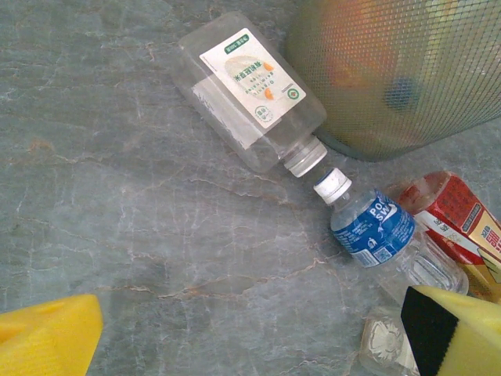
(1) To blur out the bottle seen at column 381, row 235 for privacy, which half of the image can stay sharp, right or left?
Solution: left
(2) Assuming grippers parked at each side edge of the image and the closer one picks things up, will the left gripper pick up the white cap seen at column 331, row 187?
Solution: no
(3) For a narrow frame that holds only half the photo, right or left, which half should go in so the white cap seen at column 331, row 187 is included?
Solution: right
